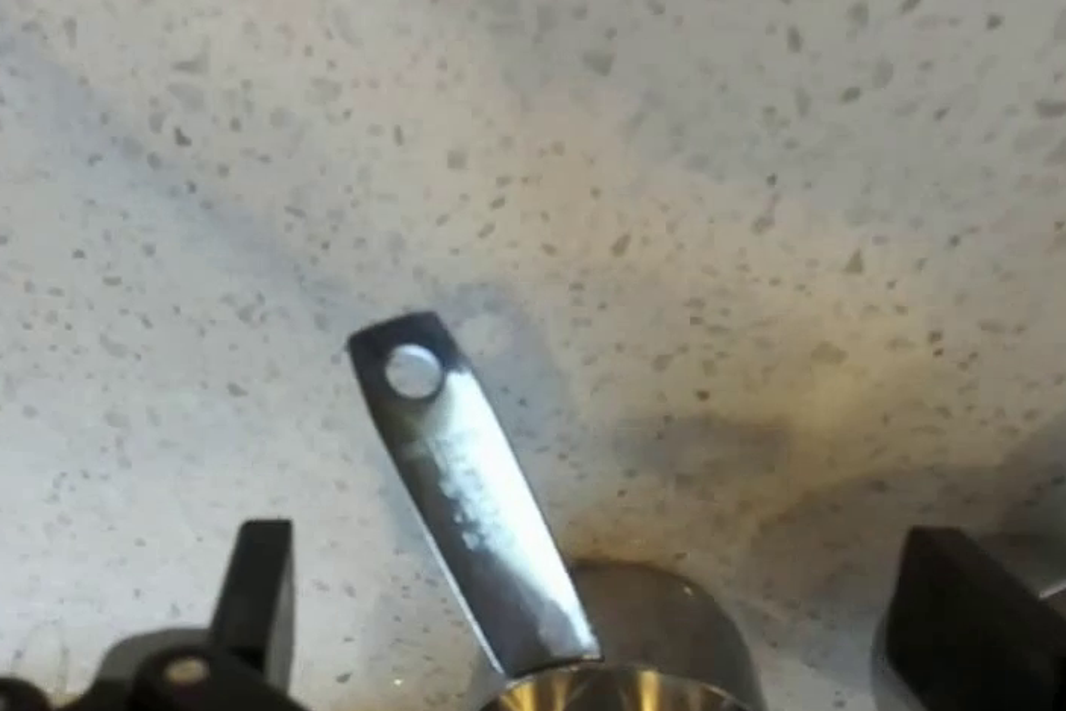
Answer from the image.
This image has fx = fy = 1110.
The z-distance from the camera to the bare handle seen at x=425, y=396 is 18.1 centimeters.
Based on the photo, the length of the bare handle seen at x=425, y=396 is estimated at 6.6 centimeters.
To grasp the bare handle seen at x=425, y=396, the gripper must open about 1.9 centimeters.
